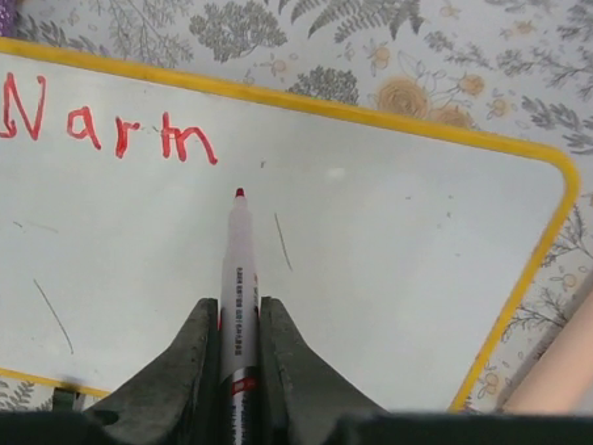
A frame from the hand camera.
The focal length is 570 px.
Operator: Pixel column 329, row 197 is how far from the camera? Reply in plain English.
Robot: Maybe 0.264 meters.
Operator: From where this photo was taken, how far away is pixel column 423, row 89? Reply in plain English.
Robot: The camera is 0.450 meters from pixel column 423, row 89.
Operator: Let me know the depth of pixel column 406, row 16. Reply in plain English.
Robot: I'd say 0.466 meters.
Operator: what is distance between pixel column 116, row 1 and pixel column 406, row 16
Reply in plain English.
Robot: Just about 0.230 meters.
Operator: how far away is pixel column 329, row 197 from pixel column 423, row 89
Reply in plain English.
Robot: Estimated: 0.222 meters.
